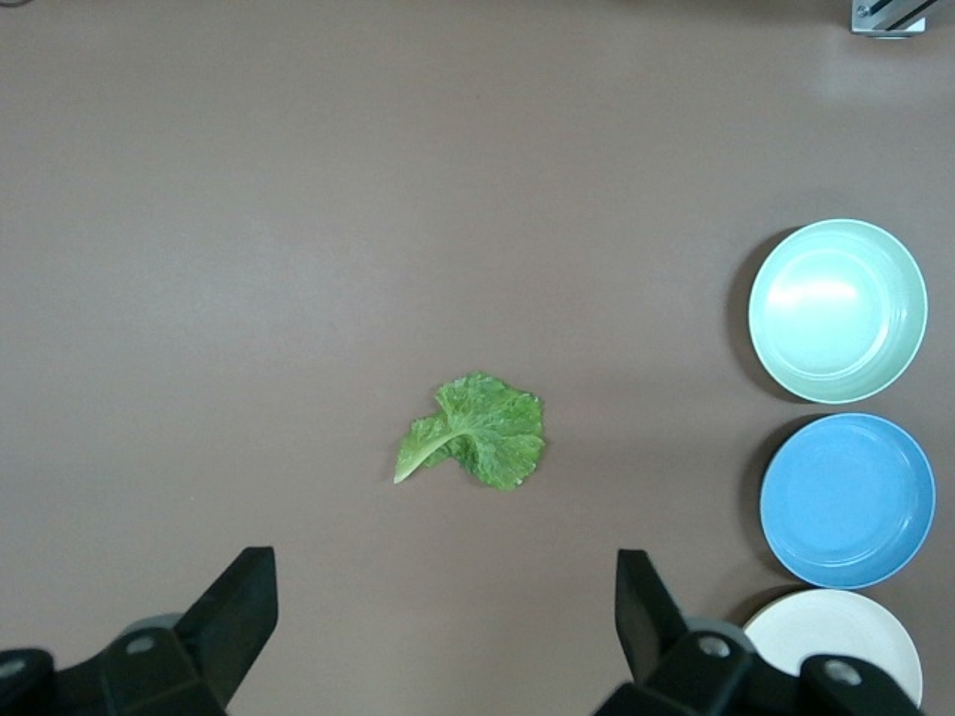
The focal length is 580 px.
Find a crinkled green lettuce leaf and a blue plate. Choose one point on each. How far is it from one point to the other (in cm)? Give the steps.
Crinkled green lettuce leaf: at (485, 425), depth ≈ 62.7 cm
Blue plate: at (846, 506), depth ≈ 65.2 cm
Gap across the image ≈ 42.2 cm
Depth gap = 65.2 − 62.7 = 2.5 cm
Total distance = √(gap across the image² + depth gap²) = √(42.2² + 2.5²) = 42.3 cm
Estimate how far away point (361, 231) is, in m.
0.621
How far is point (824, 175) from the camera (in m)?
0.635
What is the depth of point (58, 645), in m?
0.636
